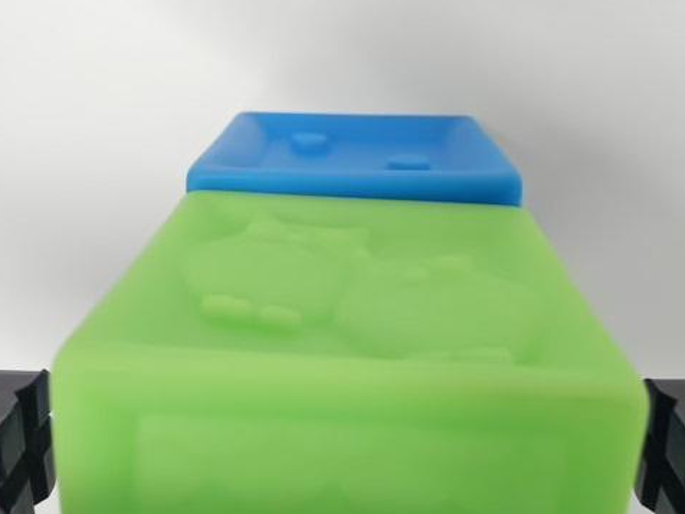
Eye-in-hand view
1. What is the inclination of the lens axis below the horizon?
69°
